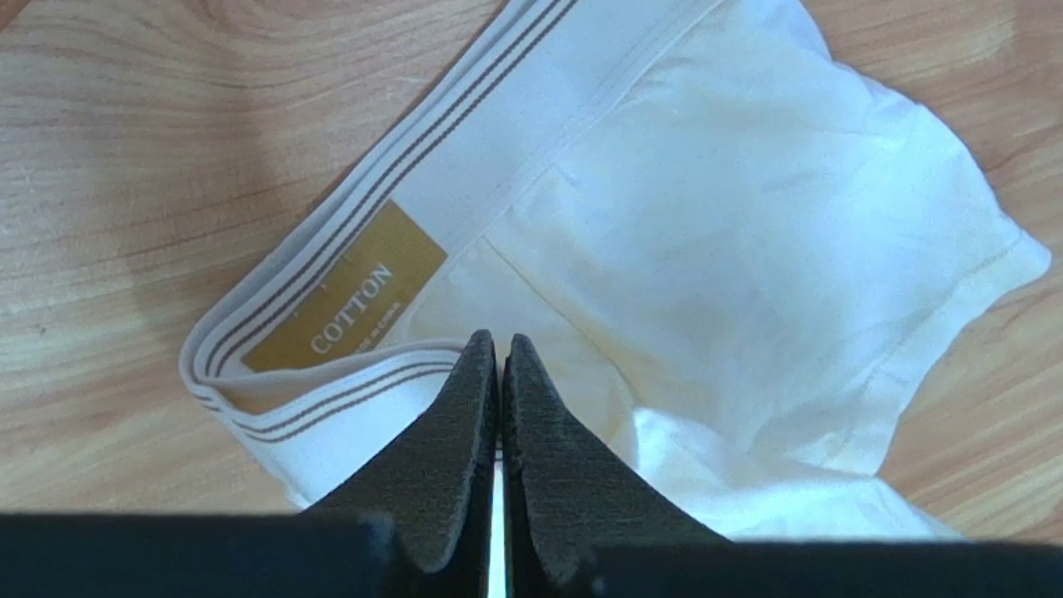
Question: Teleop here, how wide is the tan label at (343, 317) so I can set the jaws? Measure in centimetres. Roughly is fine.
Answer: Maybe 2 centimetres.

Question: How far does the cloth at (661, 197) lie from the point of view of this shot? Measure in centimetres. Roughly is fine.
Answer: Approximately 27 centimetres.

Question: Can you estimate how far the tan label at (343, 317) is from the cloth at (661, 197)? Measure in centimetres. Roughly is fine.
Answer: It comes to 10 centimetres.

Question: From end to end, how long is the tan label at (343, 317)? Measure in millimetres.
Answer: It's 51 millimetres long.

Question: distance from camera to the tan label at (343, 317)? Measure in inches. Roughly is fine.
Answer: Depth: 10 inches.

